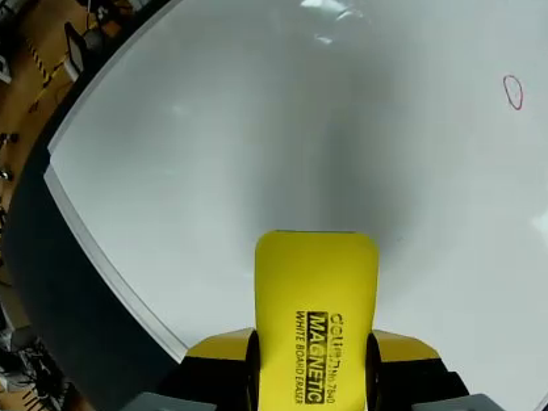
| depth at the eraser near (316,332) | 9.8 centimeters. |
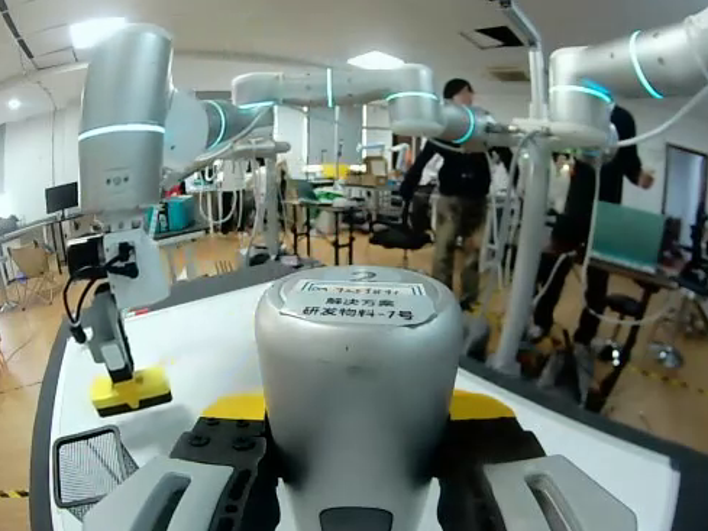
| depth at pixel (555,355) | 107.0 centimeters. |
